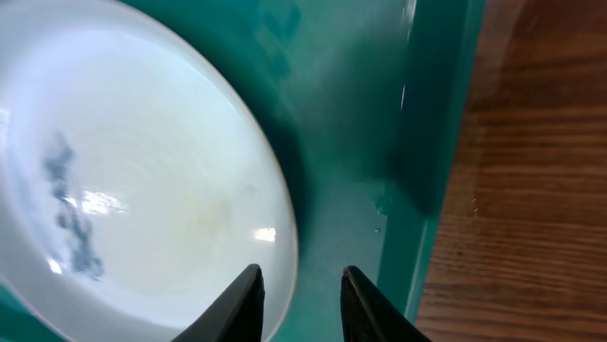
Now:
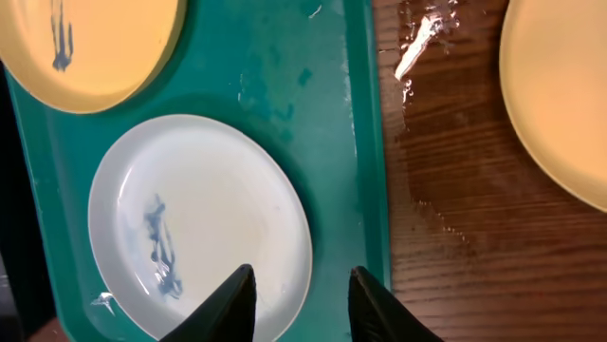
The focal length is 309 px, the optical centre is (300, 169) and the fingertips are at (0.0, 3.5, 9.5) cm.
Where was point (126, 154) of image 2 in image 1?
[8, 48]
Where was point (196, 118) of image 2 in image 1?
[117, 6]
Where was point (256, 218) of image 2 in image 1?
[215, 198]
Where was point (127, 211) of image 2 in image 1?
[16, 149]
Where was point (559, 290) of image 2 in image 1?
out of view
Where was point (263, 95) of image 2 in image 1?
out of view
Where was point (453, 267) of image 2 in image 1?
[506, 316]
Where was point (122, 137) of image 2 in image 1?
out of view
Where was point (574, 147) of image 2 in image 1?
out of view
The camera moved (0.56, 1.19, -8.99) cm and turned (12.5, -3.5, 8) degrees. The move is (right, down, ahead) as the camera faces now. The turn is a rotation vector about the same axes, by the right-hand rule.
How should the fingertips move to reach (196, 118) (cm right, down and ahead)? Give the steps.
Same point in image 1: (117, 6)
Lens distortion: small
With the camera's turn undone = (117, 6) rotated by (-12.5, 3.5, -8) degrees = (140, 110)
Shift in x = 140 - 196 = -56 px
Pixels from centre = 140 - 300 = -160 px
Depth = (focal length · move right - pixels from centre · move ahead) / shift = (309 · 0.56 - (-160) · (-8.99)) / (-56) = (173.04 - 1438.4) / (-56) = -1265.36 / (-56) = 22.6 cm
Right of the camera = (x - centre x) · depth / focal length = (196 - 300) · 22.6 / 309 = -7.6 cm
Down from the camera = (y - centre y) · depth / focal length = (118 - 169) · 22.6 / 309 = -3.7 cm
From the fingertips = (right, down, depth) - fingertips = (-7.6, -3.7, 22.6) - (0.0, 3.5, 9.5) = (-7.6, -7.2, 13.1) cm
Between the fingers? no
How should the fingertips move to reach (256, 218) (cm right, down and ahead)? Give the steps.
Same point in image 1: (215, 198)
Lens distortion: small
With the camera's turn undone = (215, 198) rotated by (-12.5, 3.5, -8) degrees = (241, 278)
Shift in y = 278 - 218 = 60 px
Pixels from centre = 278 - 169 = 109 px
Depth = (focal length · move down - pixels from centre · move ahead) / shift = (309 · 1.19 - 109 · (-8.99)) / 60 = (367.71 - (-979.91)) / 60 = 1347.62 / 60 = 22.5 cm
Right of the camera = (x - centre x) · depth / focal length = (256 - 300) · 22.5 / 309 = -3.2 cm
Down from the camera = (y - centre y) · depth / focal length = (218 - 169) · 22.5 / 309 = 3.6 cm
From the fingertips = (right, down, depth) - fingertips = (-3.2, 3.6, 22.5) - (0.0, 3.5, 9.5) = (-3.2, 0.1, 13.0) cm
Between the fingers? no
